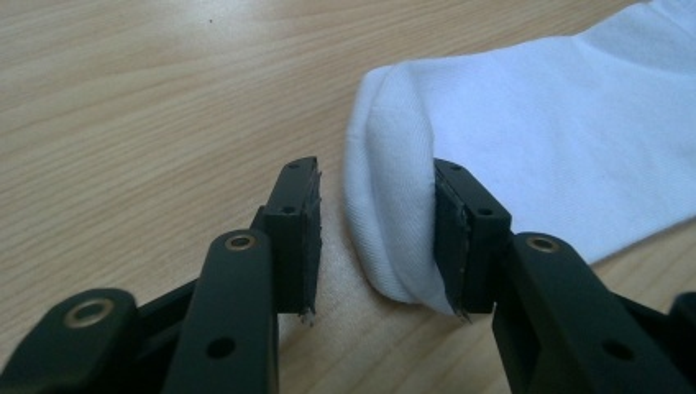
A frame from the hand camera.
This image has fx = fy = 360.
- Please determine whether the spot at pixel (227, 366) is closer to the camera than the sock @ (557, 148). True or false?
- true
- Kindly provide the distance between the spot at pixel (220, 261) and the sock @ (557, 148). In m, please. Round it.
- Looks like 0.11 m.
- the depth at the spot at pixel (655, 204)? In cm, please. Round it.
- 11 cm, roughly.
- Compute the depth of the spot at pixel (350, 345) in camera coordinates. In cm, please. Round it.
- It's roughly 10 cm from the lens.
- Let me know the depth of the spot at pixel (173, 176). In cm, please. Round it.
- Maybe 12 cm.
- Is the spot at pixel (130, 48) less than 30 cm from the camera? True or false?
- true
